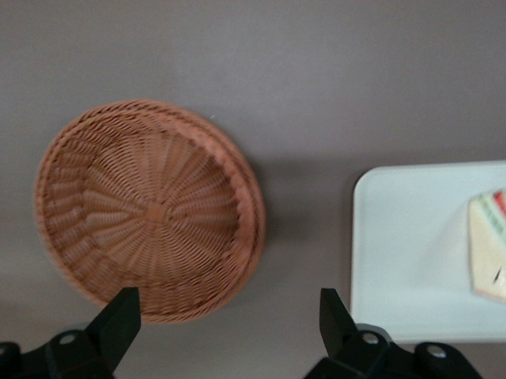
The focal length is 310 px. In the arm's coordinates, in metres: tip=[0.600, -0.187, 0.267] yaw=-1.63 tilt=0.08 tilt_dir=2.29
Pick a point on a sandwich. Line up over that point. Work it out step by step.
Sandwich: at (488, 254)
Going straight down, the gripper lands at: (253, 199)
Gap right in the picture ≈ 0.322 m
Gap up in the picture ≈ -0.093 m
Picture right, in the arm's axes = (cos(yaw), sin(yaw)) = (cos(-1.63), sin(-1.63)) = (-0.059, -0.998)
Picture up, in the arm's axes = (-sin(yaw), cos(yaw)) = (0.998, -0.059)
Move = gap right × picture right + gap up × picture up = 0.322 × (-0.059, -0.998) + (-0.093) × (0.998, -0.059) = (-0.112, -0.316) m
New position = tip + move = (0.600, -0.187) + (-0.112, -0.316) = (0.488, -0.503) m
Length of the move = √((-0.112)² + (-0.316)²) = 0.335 m
Lined up already (within 0.02 m)? 0.335 ≥ 0.02, so no
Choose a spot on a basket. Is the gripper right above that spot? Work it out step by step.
Basket: at (145, 209)
Going straight down, the gripper lands at: (253, 199)
Gap right in the picture ≈ -0.153 m
Gap up in the picture ≈ -0.025 m
Picture right, in the arm's axes = (cos(yaw), sin(yaw)) = (cos(-1.63), sin(-1.63)) = (-0.059, -0.998)
Picture up, in the arm's axes = (-sin(yaw), cos(yaw)) = (0.998, -0.059)
Move = gap right × picture right + gap up × picture up = -0.153 × (-0.059, -0.998) + (-0.025) × (0.998, -0.059) = (-0.016, 0.154) m
New position = tip + move = (0.600, -0.187) + (-0.016, 0.154) = (0.584, -0.033) m
Length of the move = √((-0.016)² + 0.154²) = 0.155 m
Lined up (within 0.02 m)? 0.155 ≥ 0.02, so no
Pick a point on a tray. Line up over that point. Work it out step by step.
Tray: at (411, 253)
Going straight down, the gripper lands at: (253, 199)
Gap right in the picture ≈ 0.219 m
Gap up in the picture ≈ -0.093 m
Picture right, in the arm's axes = (cos(yaw), sin(yaw)) = (cos(-1.63), sin(-1.63)) = (-0.059, -0.998)
Picture up, in the arm's axes = (-sin(yaw), cos(yaw)) = (0.998, -0.059)
Move = gap right × picture right + gap up × picture up = 0.219 × (-0.059, -0.998) + (-0.093) × (0.998, -0.059) = (-0.106, -0.213) m
New position = tip + move = (0.600, -0.187) + (-0.106, -0.213) = (0.494, -0.400) m
Length of the move = √((-0.106)² + (-0.213)²) = 0.238 m
Lined up already (within 0.02 m)? 0.238 ≥ 0.02, so no
